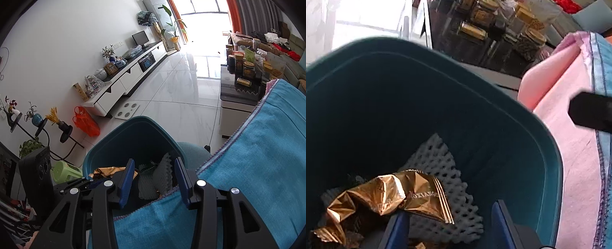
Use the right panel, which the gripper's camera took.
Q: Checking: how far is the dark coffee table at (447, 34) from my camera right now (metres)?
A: 0.785 metres
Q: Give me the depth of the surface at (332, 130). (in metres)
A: 0.174 metres
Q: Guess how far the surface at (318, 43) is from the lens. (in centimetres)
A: 109.7 centimetres
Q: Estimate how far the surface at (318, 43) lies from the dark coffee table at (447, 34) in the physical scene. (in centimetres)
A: 77.1 centimetres
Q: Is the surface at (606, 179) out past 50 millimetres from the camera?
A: yes
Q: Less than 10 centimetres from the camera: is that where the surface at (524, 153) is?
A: no
